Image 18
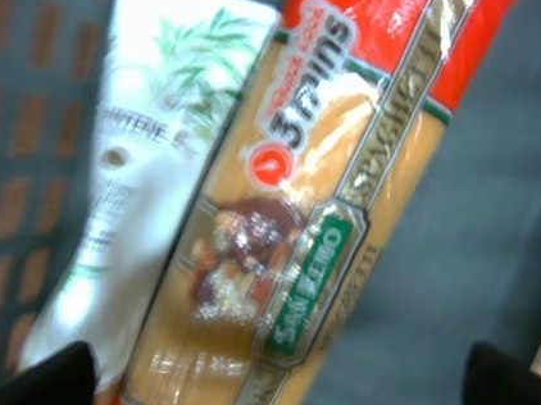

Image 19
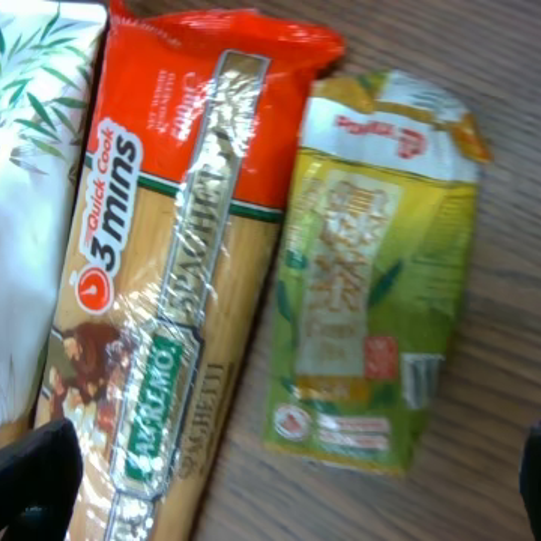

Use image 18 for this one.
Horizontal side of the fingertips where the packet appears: right
